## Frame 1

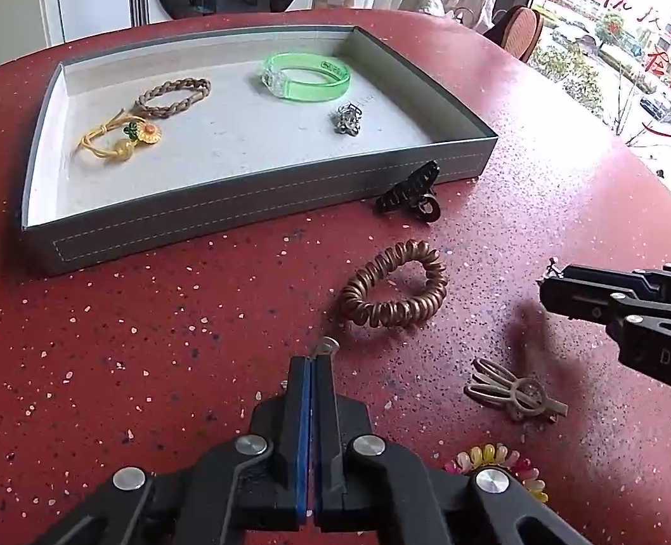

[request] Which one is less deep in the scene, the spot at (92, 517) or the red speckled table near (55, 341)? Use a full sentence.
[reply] When the spot at (92, 517) and the red speckled table near (55, 341) are compared by distance to the camera, the closer is the spot at (92, 517).
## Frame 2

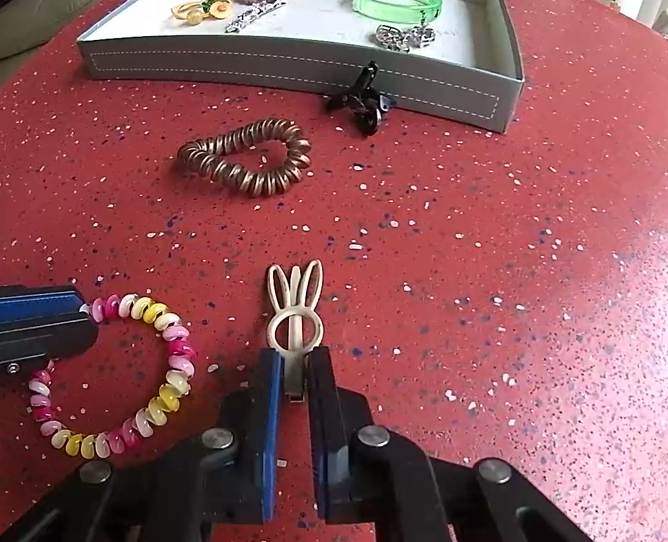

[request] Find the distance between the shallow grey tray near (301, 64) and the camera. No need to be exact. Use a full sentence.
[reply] The estimated depth of the shallow grey tray near (301, 64) from the camera is 19cm.
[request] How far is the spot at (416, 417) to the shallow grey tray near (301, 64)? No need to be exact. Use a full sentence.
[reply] The estimated distance from the shallow grey tray near (301, 64) to the spot at (416, 417) is 18cm.
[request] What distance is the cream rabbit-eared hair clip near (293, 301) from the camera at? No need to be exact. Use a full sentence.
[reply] From where the picture was taken, the cream rabbit-eared hair clip near (293, 301) is about 14cm away.
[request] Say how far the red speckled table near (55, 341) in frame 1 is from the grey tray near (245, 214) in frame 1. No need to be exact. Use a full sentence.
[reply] The 3D distance between the red speckled table near (55, 341) in frame 1 and the grey tray near (245, 214) in frame 1 comes to 11cm.
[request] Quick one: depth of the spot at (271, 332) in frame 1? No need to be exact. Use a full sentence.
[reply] The distance from the camera to the spot at (271, 332) in frame 1 comes out to 17cm.
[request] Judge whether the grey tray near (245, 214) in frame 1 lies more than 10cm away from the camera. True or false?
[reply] True
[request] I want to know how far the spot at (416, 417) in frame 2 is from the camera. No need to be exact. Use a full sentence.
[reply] The spot at (416, 417) in frame 2 is at a depth of 13cm.
